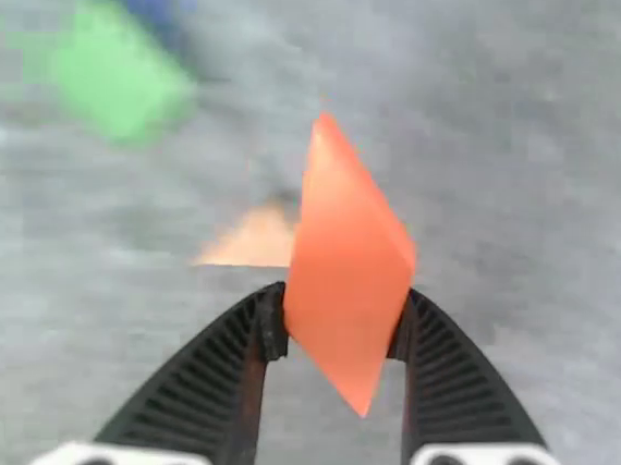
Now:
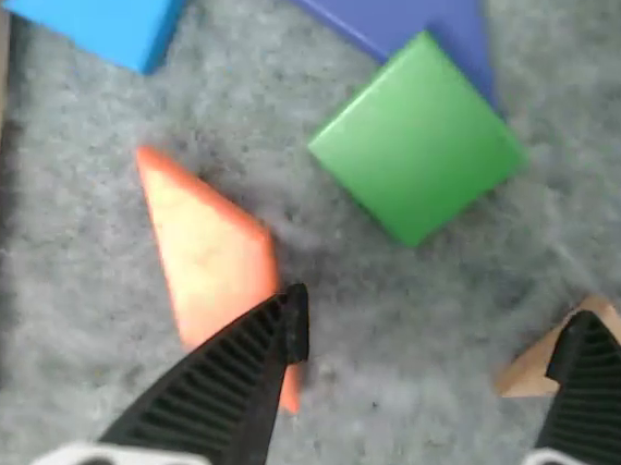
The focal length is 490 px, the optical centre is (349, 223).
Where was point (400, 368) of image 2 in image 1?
[148, 247]
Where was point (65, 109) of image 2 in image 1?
out of view
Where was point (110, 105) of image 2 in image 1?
out of view
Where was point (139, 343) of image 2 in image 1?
out of view
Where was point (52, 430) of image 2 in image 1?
out of view
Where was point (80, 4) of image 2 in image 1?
out of view
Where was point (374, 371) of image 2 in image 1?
[127, 248]
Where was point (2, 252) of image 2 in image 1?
out of view
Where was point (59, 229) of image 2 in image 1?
out of view
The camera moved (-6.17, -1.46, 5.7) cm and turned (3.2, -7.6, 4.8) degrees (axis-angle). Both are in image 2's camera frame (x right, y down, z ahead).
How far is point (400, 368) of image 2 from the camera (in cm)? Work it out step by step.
Match in image 1: (148, 247)
Lens distortion: small
With the camera's turn undone = (148, 247) rotated by (-3.2, 7.6, -4.8) degrees = (223, 286)
Shift in x = 223 - 400 = -177 px
Pixels from centre = 223 - 349 = -126 px
Depth = (focal length * move right - pixels from centre * move ahead) / shift = (490 * (-6.17) - (-126) * 5.7) / (-177) = (-3023.3 - (-718.2)) / (-177) = -2305.1 / (-177) = 13.0 cm
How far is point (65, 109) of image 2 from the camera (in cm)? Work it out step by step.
Match in image 1: out of view, so can't triangulate
Estimated depth ~ 12.1 cm
